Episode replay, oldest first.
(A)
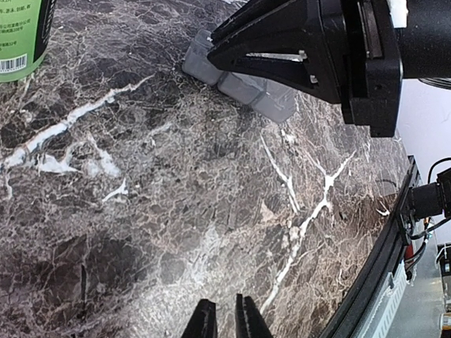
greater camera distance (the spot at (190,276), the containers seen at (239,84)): the containers seen at (239,84)
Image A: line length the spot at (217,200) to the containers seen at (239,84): 8 centimeters
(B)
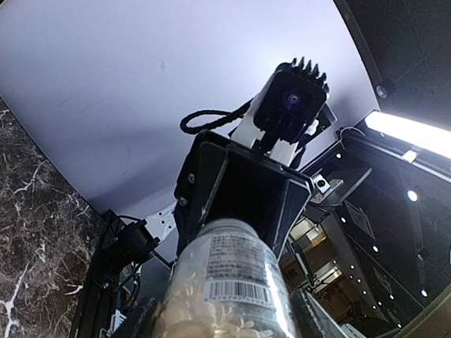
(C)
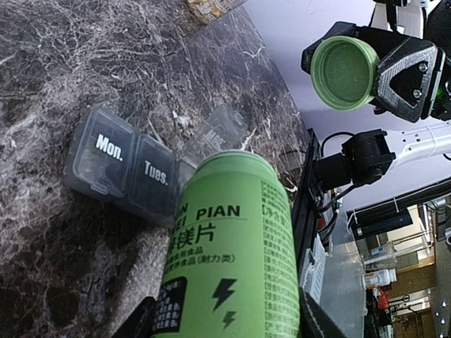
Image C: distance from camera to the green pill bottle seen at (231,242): 8 centimeters
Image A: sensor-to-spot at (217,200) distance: 17 centimeters
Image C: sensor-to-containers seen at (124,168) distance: 12 centimeters
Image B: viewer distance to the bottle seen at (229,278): 8 centimeters
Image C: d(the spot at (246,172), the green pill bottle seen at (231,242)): 3 centimeters
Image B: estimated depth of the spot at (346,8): 210 centimeters
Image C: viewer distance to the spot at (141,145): 13 centimeters
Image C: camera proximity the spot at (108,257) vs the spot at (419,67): the spot at (108,257)
